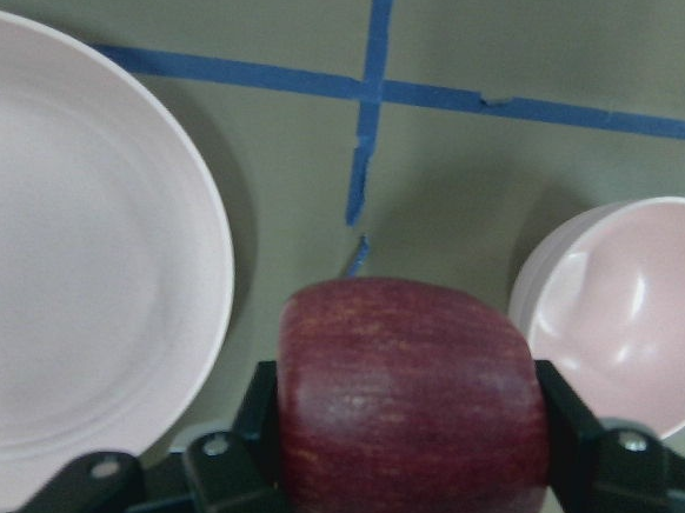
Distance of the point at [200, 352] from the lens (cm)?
The depth is 23.6 cm.

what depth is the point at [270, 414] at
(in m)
It's roughly 0.128 m from the lens.

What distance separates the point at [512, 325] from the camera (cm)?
Its depth is about 14.7 cm.

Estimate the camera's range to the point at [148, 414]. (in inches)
Its depth is about 9.4 in.

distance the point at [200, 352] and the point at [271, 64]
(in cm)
That's roughly 12.7 cm.

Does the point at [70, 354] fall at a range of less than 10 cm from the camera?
no

